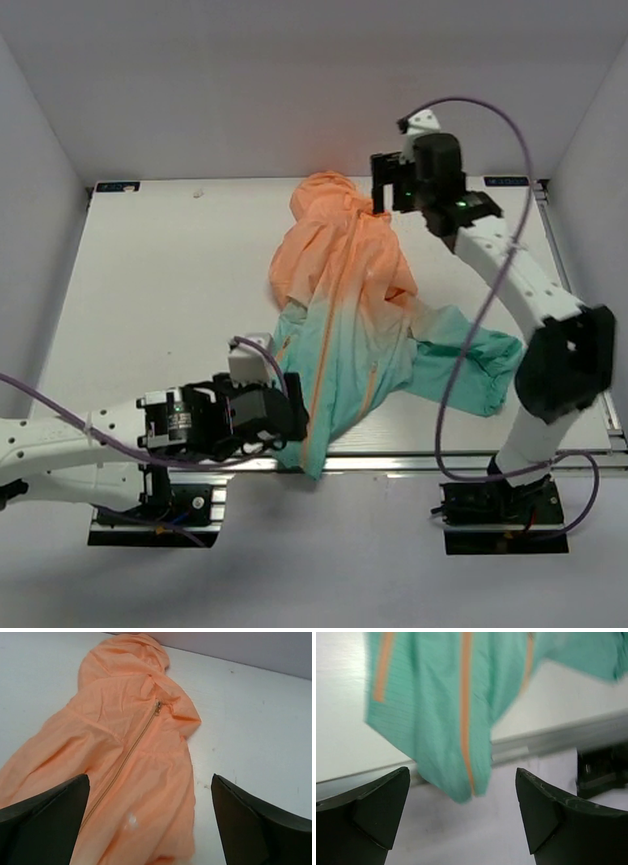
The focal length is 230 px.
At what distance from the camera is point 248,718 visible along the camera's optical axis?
0.409 metres

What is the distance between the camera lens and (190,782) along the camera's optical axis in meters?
0.352

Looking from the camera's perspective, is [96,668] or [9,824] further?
[96,668]

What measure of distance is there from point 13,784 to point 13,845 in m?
0.282

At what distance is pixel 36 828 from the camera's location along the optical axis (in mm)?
87

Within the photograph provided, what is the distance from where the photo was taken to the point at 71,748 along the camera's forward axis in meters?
0.318

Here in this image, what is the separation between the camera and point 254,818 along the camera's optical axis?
0.275ft

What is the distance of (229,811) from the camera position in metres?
0.112

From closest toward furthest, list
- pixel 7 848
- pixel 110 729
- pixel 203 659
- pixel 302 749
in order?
pixel 7 848, pixel 110 729, pixel 302 749, pixel 203 659

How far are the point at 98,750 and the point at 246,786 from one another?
248mm

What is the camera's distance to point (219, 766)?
0.388 m

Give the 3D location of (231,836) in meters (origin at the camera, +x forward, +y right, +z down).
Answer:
(0.110, 0.037, 0.043)

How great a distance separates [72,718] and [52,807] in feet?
0.865

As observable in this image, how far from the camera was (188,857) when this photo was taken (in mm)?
343

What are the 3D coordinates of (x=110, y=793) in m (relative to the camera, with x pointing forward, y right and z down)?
(0.341, -0.068, 0.067)

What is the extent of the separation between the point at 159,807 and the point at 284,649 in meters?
0.330

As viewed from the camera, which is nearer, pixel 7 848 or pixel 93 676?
pixel 7 848

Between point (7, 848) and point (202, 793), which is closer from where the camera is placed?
point (7, 848)

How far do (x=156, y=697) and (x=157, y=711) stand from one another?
0.025 meters

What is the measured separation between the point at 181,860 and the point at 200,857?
0.115 ft

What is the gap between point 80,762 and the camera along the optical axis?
0.315m

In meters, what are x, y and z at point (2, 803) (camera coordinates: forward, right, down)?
(0.313, -0.212, 0.075)

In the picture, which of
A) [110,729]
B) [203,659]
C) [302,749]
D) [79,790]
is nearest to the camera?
[79,790]
